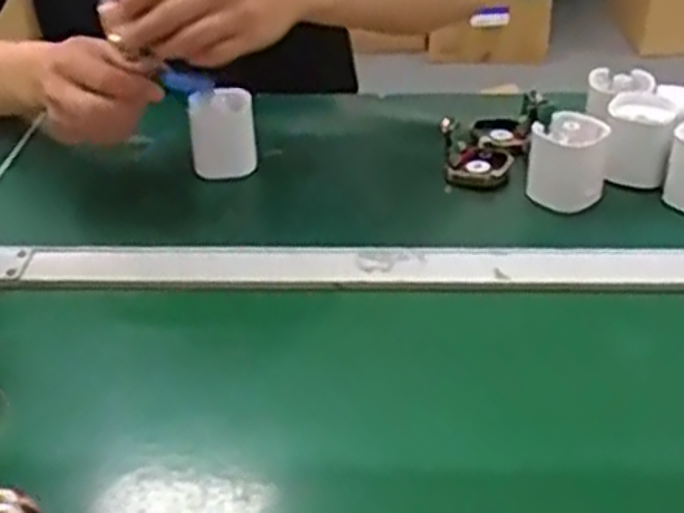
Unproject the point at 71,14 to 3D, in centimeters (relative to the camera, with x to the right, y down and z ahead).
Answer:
(-31.5, -28.2, 109.5)

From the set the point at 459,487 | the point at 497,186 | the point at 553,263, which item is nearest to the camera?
the point at 459,487

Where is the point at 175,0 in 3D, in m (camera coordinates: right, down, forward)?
(-0.123, -0.189, 0.693)

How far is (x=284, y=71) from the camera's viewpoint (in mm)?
1100

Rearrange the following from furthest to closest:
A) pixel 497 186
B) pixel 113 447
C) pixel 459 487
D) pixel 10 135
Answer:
pixel 10 135
pixel 497 186
pixel 113 447
pixel 459 487

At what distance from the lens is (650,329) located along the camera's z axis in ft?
2.20

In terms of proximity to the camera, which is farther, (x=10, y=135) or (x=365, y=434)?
(x=10, y=135)

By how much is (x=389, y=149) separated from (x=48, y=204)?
32.6cm

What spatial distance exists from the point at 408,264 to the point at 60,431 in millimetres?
285

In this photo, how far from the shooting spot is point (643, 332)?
2.200ft

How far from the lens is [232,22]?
710 millimetres

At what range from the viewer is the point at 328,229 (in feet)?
2.83

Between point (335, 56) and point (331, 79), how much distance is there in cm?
3.2

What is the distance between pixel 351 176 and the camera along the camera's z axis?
0.85m

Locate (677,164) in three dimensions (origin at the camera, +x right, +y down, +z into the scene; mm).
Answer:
(279, -76, 781)

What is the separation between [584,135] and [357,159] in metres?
0.20

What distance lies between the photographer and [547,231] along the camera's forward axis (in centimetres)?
82.5

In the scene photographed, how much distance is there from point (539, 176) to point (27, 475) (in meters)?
0.45

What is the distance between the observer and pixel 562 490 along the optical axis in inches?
20.62

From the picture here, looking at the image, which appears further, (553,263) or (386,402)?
(553,263)

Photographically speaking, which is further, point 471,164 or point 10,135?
point 10,135

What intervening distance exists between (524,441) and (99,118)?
0.43m

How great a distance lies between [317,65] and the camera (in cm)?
113.3
